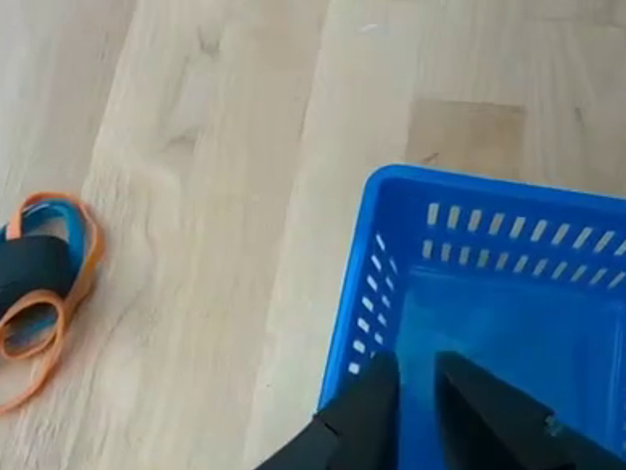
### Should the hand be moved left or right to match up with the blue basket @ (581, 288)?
right

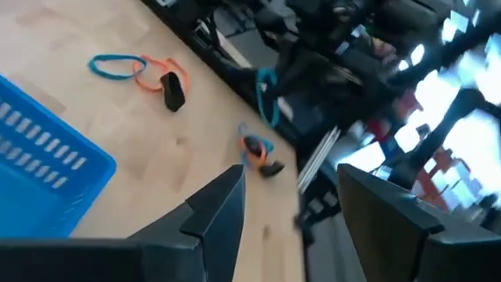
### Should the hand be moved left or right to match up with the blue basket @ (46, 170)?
left

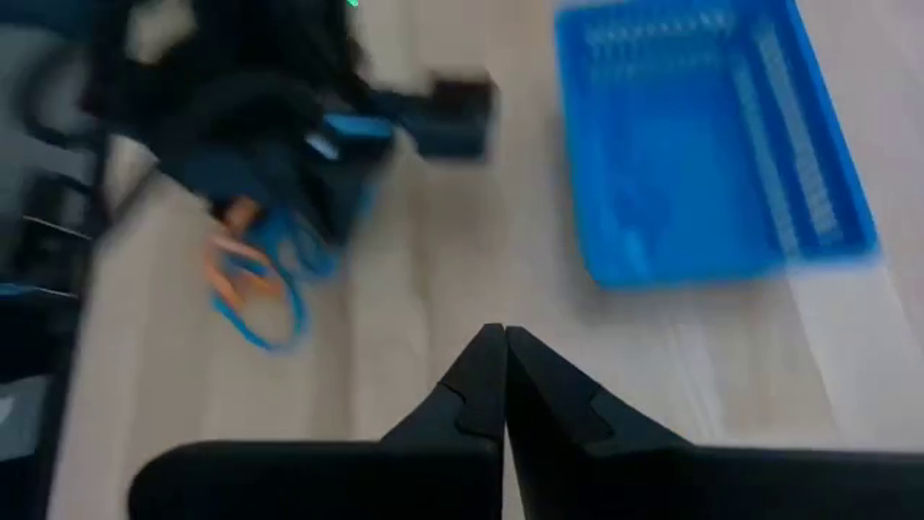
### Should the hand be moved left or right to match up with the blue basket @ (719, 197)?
right

